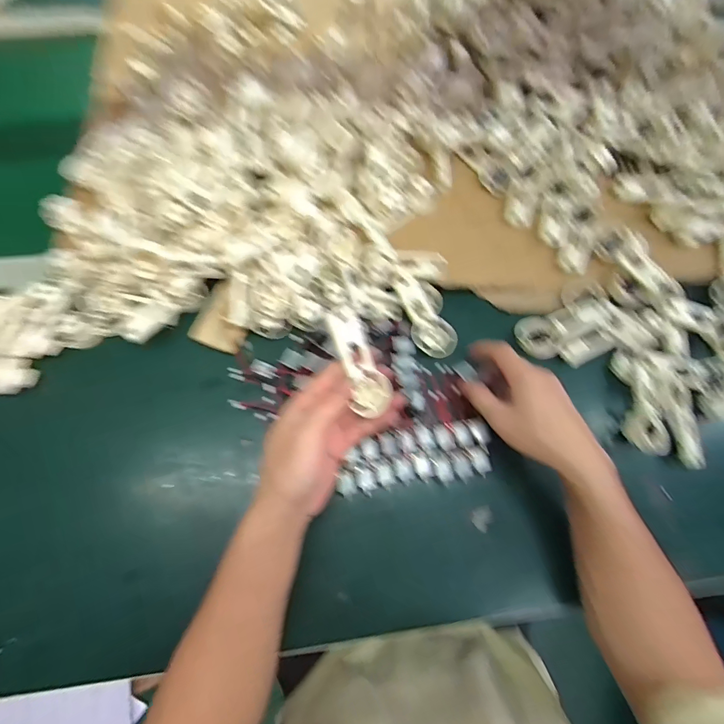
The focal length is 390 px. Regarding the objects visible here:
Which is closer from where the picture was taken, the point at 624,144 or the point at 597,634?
the point at 597,634

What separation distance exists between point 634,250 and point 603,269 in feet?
0.127

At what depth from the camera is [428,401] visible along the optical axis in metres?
0.408

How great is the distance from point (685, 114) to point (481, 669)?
722 millimetres

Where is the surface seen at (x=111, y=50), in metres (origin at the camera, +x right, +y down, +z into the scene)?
(-0.358, -0.444, 0.554)

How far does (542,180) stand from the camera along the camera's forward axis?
48.3 cm

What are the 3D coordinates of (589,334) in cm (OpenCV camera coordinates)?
(25.7, -3.1, 44.2)

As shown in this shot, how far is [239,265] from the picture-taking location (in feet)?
1.350

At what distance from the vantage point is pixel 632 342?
421 millimetres

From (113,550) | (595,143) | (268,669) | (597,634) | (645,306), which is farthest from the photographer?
(595,143)

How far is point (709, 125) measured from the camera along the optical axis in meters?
0.507

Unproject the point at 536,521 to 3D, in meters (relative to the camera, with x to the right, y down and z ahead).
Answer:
(0.181, 0.165, 0.402)

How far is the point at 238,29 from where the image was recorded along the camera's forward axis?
1.861 ft

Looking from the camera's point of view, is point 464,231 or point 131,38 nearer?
point 464,231

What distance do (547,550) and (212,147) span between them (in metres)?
0.560

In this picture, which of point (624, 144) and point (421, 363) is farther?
point (624, 144)

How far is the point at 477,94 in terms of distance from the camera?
19.35 inches

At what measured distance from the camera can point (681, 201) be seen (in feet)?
1.512

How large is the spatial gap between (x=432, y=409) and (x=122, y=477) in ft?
1.142

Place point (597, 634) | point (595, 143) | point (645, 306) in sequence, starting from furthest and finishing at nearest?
point (595, 143) → point (645, 306) → point (597, 634)

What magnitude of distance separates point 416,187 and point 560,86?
221mm

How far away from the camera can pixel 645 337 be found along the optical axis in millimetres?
420

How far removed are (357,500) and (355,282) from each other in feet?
0.767
